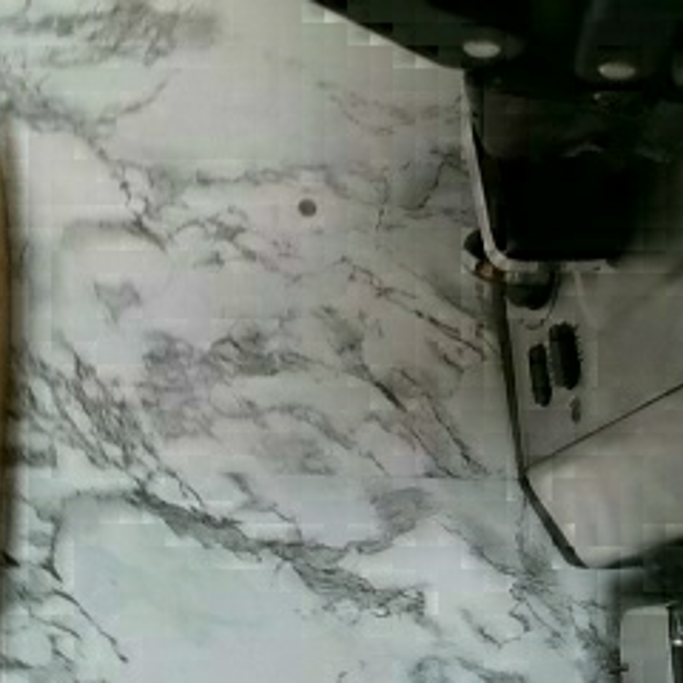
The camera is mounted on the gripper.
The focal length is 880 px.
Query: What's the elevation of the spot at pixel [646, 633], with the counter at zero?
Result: Its height is 49 mm.
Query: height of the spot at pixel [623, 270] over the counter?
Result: It's 92 mm up.
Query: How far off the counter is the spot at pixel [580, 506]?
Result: Its height is 46 mm.
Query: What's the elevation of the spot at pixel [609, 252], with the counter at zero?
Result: Its height is 91 mm.
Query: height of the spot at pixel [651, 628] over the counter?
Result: Its height is 51 mm.
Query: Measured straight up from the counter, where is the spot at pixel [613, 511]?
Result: Its height is 59 mm.
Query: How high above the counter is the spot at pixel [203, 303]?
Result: Its height is 0 mm.
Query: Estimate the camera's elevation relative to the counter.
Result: The camera is at 248 mm.
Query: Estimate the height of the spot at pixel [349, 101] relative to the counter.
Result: Its height is 0 mm.
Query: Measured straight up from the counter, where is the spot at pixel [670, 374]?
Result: Its height is 101 mm.
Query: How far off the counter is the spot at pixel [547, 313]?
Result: It's 54 mm up.
